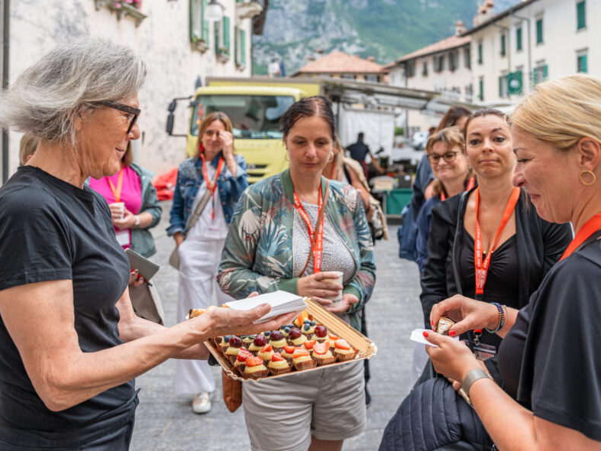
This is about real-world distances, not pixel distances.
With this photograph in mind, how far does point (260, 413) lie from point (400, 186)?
13982 mm

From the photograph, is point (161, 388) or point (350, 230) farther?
point (161, 388)

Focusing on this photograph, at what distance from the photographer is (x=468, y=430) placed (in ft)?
6.57

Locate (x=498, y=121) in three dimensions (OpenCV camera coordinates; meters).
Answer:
(0.99, -0.52, 3.17)

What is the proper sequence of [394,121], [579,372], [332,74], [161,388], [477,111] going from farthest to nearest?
1. [332,74]
2. [394,121]
3. [161,388]
4. [477,111]
5. [579,372]

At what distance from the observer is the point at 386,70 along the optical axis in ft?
245

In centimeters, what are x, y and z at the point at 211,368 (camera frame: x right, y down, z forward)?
(-73, 118, 526)

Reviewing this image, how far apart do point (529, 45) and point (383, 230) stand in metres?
38.5

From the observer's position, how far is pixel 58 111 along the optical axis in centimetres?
180

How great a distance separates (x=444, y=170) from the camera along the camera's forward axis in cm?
495

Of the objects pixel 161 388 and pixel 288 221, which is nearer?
pixel 288 221

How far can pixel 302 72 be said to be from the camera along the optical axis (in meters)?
75.0

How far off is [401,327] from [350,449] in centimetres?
282

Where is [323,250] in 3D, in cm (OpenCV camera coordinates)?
(11, 12, 301)

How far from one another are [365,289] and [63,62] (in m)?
1.80

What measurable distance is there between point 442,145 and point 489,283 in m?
2.31

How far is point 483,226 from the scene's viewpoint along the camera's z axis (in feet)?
9.61

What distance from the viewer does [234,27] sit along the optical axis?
25912mm

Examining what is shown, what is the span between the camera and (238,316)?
1.97m

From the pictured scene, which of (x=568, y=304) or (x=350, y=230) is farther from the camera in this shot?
(x=350, y=230)

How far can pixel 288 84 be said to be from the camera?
1329cm

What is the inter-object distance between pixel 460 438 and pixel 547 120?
3.43 feet

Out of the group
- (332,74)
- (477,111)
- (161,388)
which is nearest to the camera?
(477,111)
